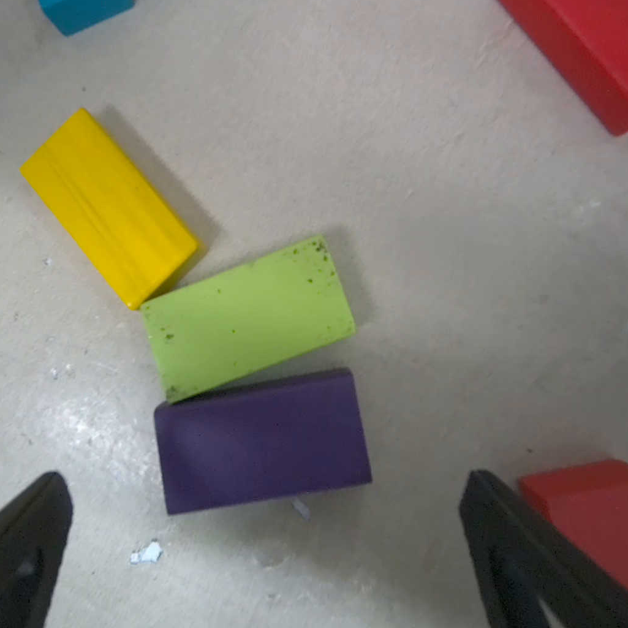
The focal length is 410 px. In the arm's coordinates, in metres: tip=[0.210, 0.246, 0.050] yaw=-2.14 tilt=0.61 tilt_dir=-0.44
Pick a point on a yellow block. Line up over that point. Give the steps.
Yellow block: pixel (111, 210)
Where the gripper would land: (276, 465)
Error right in the image ≈ -0.054 m
Error up in the image ≈ 0.073 m
Image right, in the arm's axes = (cos(yaw), sin(yaw)) = (cos(-2.14), sin(-2.14)) = (-0.539, -0.842)
Image up, in the arm's axes = (-sin(yaw), cos(yaw)) = (0.842, -0.539)
Move = error right × image right + error up × image up = -0.054 × (-0.539, -0.842) + 0.073 × (0.842, -0.539) = (0.091, 0.006) m
Target = tip + move = (0.210, 0.246) + (0.091, 0.006) = (0.301, 0.252) m
Length of the move = √(0.091² + 0.006²) = 0.091 m
Already lined up (within 0.02 m)? 0.091 ≥ 0.02, so no
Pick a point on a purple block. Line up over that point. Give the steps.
Purple block: pixel (270, 440)
Where the gripper would land: (276, 465)
Error right in the image ≈ -0.002 m
Error up in the image ≈ 0.007 m
Image right, in the arm's axes = (cos(yaw), sin(yaw)) = (cos(-2.14), sin(-2.14)) = (-0.539, -0.842)
Image up, in the arm's axes = (-sin(yaw), cos(yaw)) = (0.842, -0.539)
Move = error right × image right + error up × image up = -0.002 × (-0.539, -0.842) + 0.007 × (0.842, -0.539) = (0.007, -0.002) m
Target = tip + move = (0.210, 0.246) + (0.007, -0.002) = (0.217, 0.244) m
Length of the move = √(0.007² + (-0.002)²) = 0.007 m
Already lined up (within 0.02 m)? 0.007 < 0.02, so yes
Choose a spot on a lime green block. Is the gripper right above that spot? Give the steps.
Lime green block: pixel (270, 309)
Where the gripper would land: (276, 465)
Error right in the image ≈ -0.002 m
Error up in the image ≈ 0.042 m
Image right, in the arm's axes = (cos(yaw), sin(yaw)) = (cos(-2.14), sin(-2.14)) = (-0.539, -0.842)
Image up, in the arm's axes = (-sin(yaw), cos(yaw)) = (0.842, -0.539)
Move = error right × image right + error up × image up = -0.002 × (-0.539, -0.842) + 0.042 × (0.842, -0.539) = (0.036, -0.021) m
Target = tip + move = (0.210, 0.246) + (0.036, -0.021) = (0.246, 0.225) m
Length of the move = √(0.036² + (-0.021)²) = 0.042 m
Lined up (within 0.02 m)? 0.042 ≥ 0.02, so no
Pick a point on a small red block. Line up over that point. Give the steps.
Small red block: pixel (593, 5)
Where the gripper would land: (276, 465)
Error right in the image ≈ 0.096 m
Error up in the image ≈ 0.129 m
Image right, in the arm's axes = (cos(yaw), sin(yaw)) = (cos(-2.14), sin(-2.14)) = (-0.539, -0.842)
Image up, in the arm's axes = (-sin(yaw), cos(yaw)) = (0.842, -0.539)
Move = error right × image right + error up × image up = 0.096 × (-0.539, -0.842) + 0.129 × (0.842, -0.539) = (0.057, -0.150) m
Target = tip + move = (0.210, 0.246) + (0.057, -0.150) = (0.267, 0.096) m
Length of the move = √(0.057² + (-0.150)²) = 0.160 m
Already lined up (within 0.02 m)? 0.160 ≥ 0.02, so no
